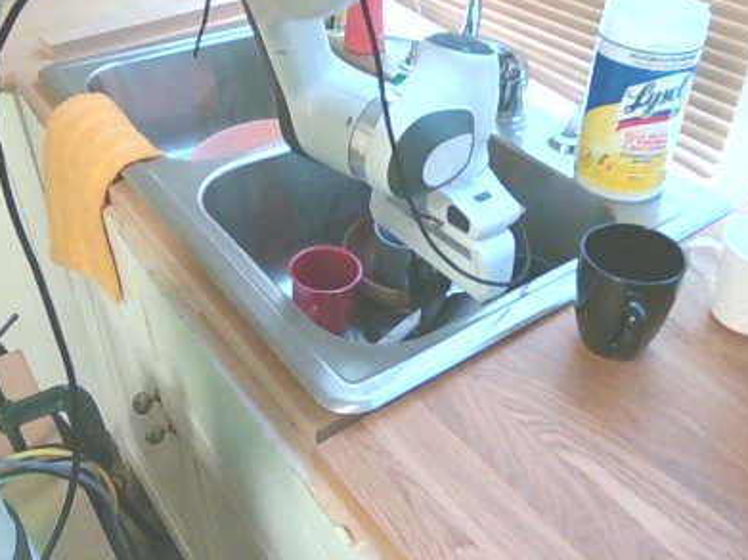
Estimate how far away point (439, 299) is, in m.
0.882
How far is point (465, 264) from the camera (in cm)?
78.2
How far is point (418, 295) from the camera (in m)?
0.887
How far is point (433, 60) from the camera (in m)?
0.677
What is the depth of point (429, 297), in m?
0.869
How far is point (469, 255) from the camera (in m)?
0.775
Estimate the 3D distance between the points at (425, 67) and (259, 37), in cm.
15.0
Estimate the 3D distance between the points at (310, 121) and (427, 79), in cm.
11.2
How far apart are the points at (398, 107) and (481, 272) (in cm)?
20.1
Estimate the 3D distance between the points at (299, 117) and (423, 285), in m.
0.273
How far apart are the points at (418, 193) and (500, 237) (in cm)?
12.9
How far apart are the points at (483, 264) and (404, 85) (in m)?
0.199
